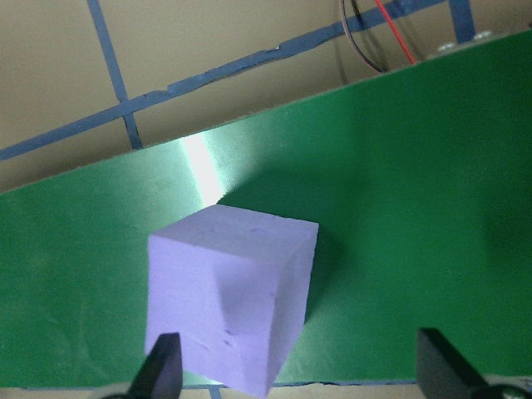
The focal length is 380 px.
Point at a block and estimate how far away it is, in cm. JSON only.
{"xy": [229, 268], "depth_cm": 15.6}
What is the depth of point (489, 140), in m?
0.16
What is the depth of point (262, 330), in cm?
15.5
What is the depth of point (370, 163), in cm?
18.0
